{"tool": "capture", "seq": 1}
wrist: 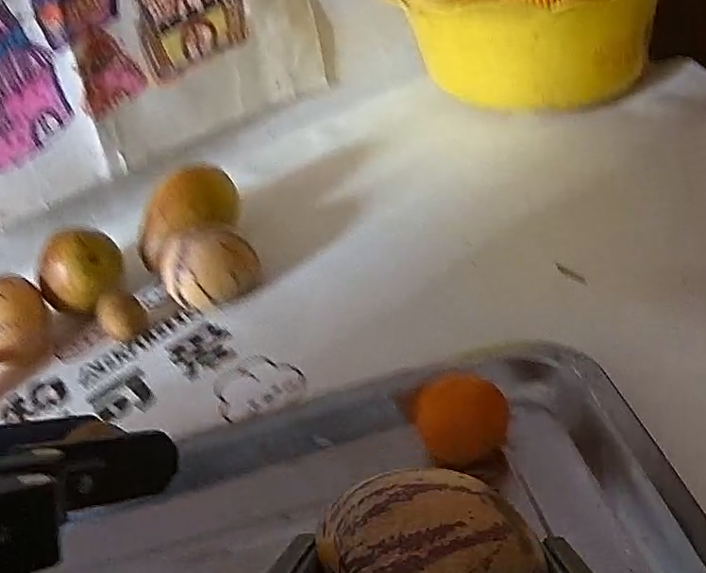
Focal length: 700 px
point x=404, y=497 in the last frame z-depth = 11.8 centimeters
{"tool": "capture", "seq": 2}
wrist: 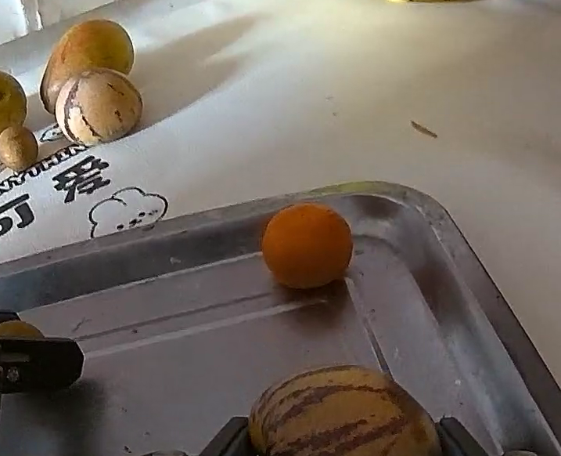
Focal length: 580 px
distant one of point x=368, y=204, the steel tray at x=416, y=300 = point x=368, y=204
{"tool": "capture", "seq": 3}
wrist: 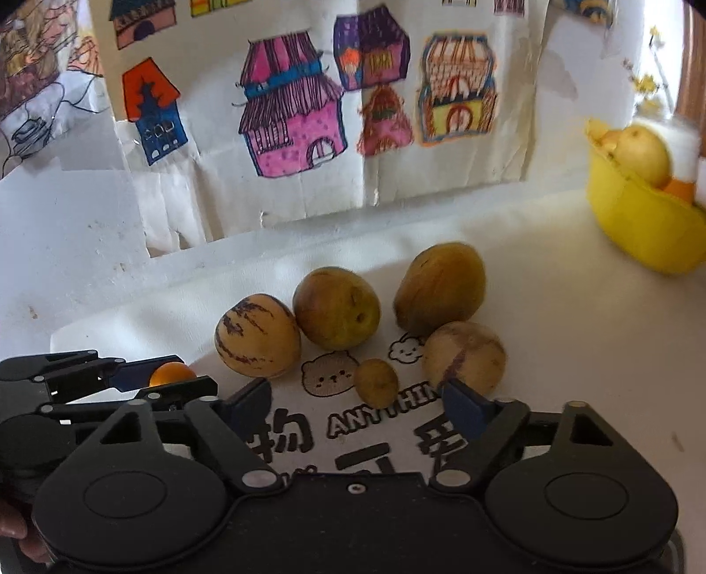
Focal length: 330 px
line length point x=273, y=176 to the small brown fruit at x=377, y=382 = 17.2 centimeters
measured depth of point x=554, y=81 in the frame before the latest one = 33.3 centimeters
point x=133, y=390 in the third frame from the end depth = 34.0 centimeters
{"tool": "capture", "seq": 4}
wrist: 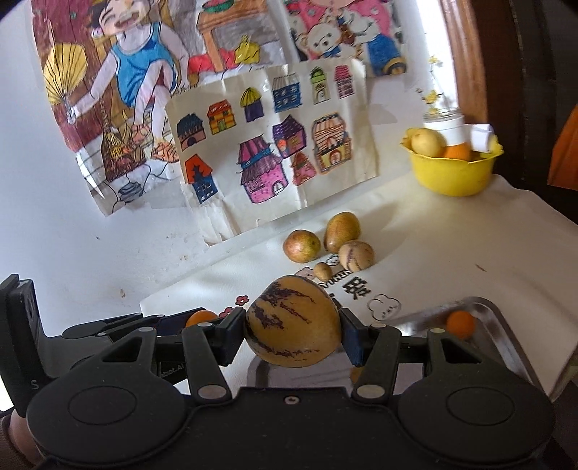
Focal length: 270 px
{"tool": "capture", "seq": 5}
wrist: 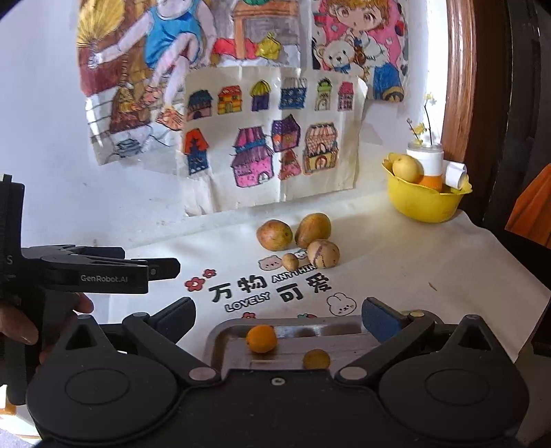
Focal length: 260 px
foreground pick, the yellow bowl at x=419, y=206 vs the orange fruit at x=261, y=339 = the orange fruit
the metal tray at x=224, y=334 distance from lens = 29.8 centimeters
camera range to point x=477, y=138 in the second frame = 29.2 centimeters
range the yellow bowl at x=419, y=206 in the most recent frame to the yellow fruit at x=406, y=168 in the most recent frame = 8.6 centimeters
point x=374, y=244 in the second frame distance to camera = 24.0 centimeters
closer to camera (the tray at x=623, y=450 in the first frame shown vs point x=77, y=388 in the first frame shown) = the tray at x=623, y=450 in the first frame shown
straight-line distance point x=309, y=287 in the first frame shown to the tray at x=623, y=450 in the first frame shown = 19.7 centimeters
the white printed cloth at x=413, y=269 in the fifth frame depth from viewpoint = 39.1 centimeters
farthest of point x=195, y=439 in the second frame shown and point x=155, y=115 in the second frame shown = point x=155, y=115 in the second frame shown
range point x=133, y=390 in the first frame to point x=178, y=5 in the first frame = 28.5 centimeters
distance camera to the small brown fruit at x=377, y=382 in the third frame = 18.1 centimeters
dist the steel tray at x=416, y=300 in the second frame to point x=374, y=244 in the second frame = 3.5 centimeters
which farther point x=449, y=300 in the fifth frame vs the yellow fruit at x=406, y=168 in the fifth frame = the yellow fruit at x=406, y=168 in the fifth frame
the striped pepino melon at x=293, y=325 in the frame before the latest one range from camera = 11.4 centimeters
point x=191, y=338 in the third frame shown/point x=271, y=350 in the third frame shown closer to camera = point x=271, y=350 in the third frame shown
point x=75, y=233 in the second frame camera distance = 27.7 centimeters
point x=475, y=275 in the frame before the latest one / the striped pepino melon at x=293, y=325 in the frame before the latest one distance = 32.3 centimeters
